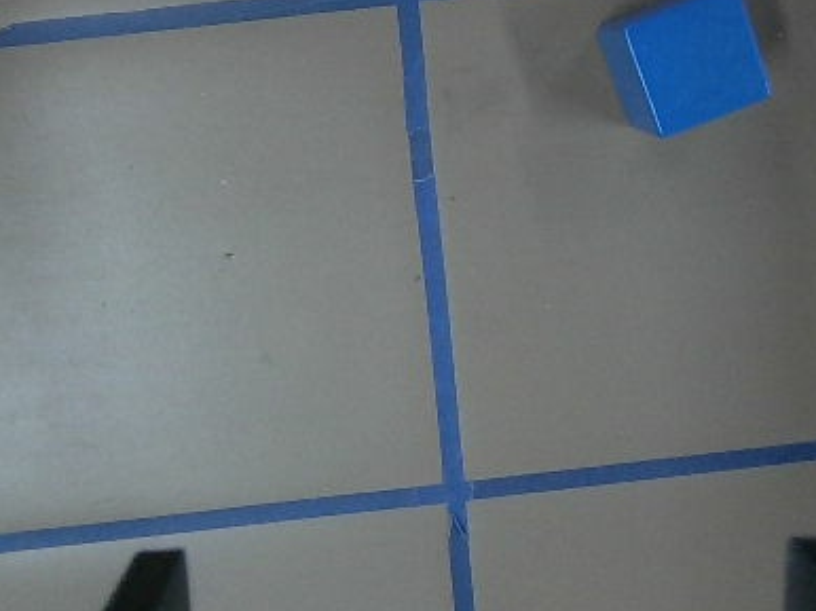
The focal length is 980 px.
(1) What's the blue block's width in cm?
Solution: around 6.2 centimetres
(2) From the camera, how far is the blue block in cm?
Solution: around 39.6 centimetres
